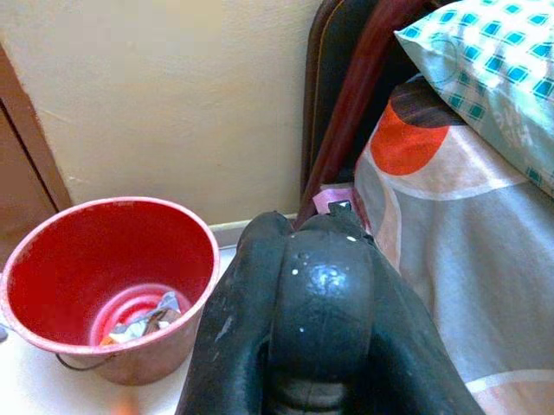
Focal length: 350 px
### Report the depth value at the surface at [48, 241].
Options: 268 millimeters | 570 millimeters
570 millimeters

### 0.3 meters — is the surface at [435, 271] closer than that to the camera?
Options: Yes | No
No

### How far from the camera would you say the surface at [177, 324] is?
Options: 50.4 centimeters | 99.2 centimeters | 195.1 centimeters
50.4 centimeters

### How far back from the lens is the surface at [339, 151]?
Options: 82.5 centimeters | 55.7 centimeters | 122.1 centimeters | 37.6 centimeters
55.7 centimeters

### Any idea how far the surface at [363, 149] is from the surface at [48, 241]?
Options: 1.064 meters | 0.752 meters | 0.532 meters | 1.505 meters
0.532 meters

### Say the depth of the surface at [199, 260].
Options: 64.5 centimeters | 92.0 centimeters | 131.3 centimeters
64.5 centimeters

